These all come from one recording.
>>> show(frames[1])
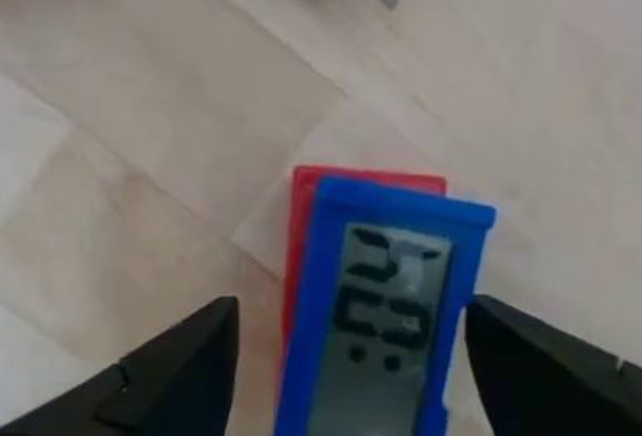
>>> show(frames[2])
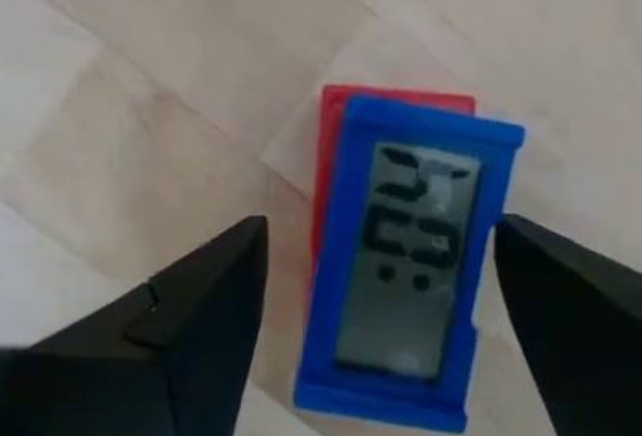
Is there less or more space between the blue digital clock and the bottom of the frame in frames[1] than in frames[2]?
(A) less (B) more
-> A
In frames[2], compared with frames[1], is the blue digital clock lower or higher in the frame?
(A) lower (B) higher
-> B
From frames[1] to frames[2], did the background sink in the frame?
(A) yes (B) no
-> B
